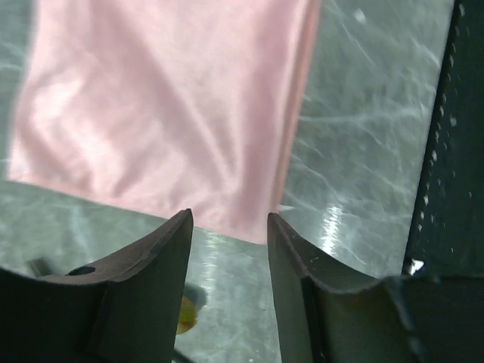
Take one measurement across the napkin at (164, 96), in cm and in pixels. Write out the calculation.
True size ≈ 26.4 cm
Edges: (27, 68), (295, 123)
Size in pixels = √((295 - 27)² + (123 - 68)²) = 274 px
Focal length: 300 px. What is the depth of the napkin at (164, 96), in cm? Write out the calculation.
Depth = focal length · true size / size in pixels = 300 · 26.4 / 274 = 28.9 cm
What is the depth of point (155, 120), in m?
0.274
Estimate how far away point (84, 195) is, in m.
0.285
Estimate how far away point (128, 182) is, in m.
0.280
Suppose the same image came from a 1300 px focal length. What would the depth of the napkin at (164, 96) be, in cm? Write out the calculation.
Depth = focal length · true size / size in pixels = 1300 · 26.4 / 274 = 125.3 cm
